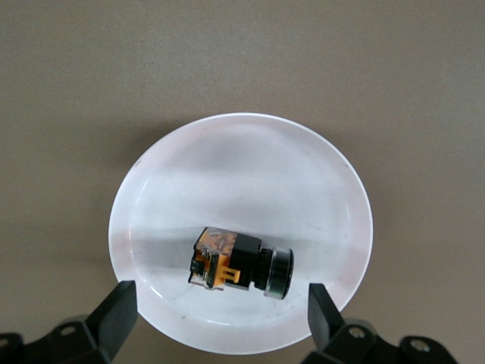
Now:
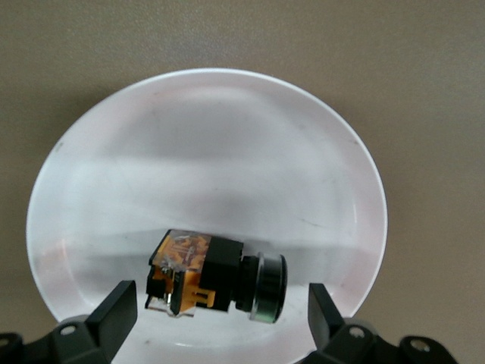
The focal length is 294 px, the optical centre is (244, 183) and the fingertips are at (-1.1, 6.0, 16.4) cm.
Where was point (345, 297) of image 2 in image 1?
[341, 287]
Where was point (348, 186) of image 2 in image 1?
[343, 199]
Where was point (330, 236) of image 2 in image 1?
[329, 237]
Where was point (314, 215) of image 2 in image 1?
[317, 221]
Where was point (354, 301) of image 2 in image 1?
[349, 290]
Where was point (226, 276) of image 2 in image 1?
[248, 260]
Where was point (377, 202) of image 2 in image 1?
[365, 213]
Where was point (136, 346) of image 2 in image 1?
[174, 320]
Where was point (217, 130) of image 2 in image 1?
[244, 154]
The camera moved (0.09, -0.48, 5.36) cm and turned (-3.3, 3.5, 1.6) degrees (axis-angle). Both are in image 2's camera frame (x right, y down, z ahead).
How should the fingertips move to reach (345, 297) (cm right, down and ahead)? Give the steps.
Same point in image 1: (341, 287)
Lens distortion: small
With the camera's turn undone = (341, 287) rotated by (3.3, -3.5, -1.6) degrees = (322, 264)
Shift in y = 264 − 297 = -33 px
Pixels from centre = 264 − 183 = 81 px
Depth = (focal length × move down − pixels from centre × move ahead) ÷ shift = (294 × (-0.48) − 81 × 5.36) ÷ (-33) = (-141.12 − 434.16) ÷ (-33) = -575.28 ÷ (-33) = 17.4 cm
Right of the camera = (x − centre x) × depth ÷ focal length = (345 − 244) × 17.4 ÷ 294 = 6.0 cm
Down from the camera = (y − centre y) × depth ÷ focal length = (297 − 183) × 17.4 ÷ 294 = 6.7 cm
From the fingertips = (right, down, depth) − fingertips = (6.0, 6.7, 17.4) − (-1.1, 6.0, 16.4) = (7.1, 0.7, 1.0) cm
Between the fingers? no
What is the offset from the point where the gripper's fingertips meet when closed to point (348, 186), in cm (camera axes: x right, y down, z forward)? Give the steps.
Same point in image 1: (343, 199)
Lens distortion: small
With the camera's turn undone = (343, 199) rotated by (3.3, -3.5, -1.6) degrees = (323, 179)
Shift in x = 323 − 348 = -25 px
Pixels from centre = 323 − 244 = 79 px
Depth = (focal length × move right − pixels from centre × move ahead) ÷ shift = (294 × 0.09 − 79 × 5.36) ÷ (-25) = (26.46 − 423.44) ÷ (-25) = -396.98 ÷ (-25) = 15.9 cm
Right of the camera = (x − centre x) × depth ÷ focal length = (348 − 244) × 15.9 ÷ 294 = 5.6 cm
Down from the camera = (y − centre y) × depth ÷ focal length = (186 − 183) × 15.9 ÷ 294 = 0.2 cm
From the fingertips = (right, down, depth) − fingertips = (5.6, 0.2, 15.9) − (-1.1, 6.0, 16.4) = (6.7, -5.8, -0.5) cm
Between the fingers? no
